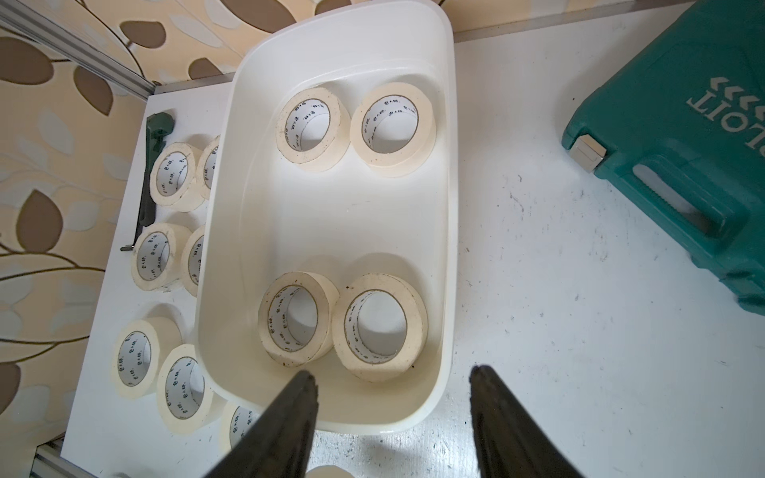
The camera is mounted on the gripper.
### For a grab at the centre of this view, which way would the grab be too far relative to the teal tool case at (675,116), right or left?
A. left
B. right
A

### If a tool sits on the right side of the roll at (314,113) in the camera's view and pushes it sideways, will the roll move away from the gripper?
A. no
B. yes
B

